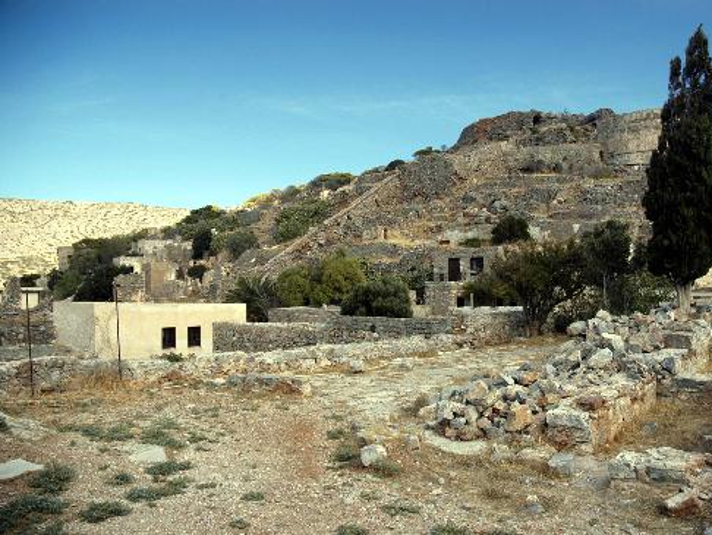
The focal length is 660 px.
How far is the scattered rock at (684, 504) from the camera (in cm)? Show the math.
Opposite edges: (663, 513), (700, 497)
Physical size ≈ 37.7 cm
Apparent size = √((700 - 663)² + (513 - 497)²) = 40 px
Depth = focal length · physical size / apparent size = 660 · 37.7 / 40 = 622.1 cm
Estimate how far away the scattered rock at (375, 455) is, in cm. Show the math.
Opposite edges: (359, 459), (385, 448)
Physical size ≈ 32.6 cm
Apparent size = √((385 - 359)² + (459 - 448)²) = 28 px
Depth = focal length · physical size / apparent size = 660 · 32.6 / 28 = 768.4 cm
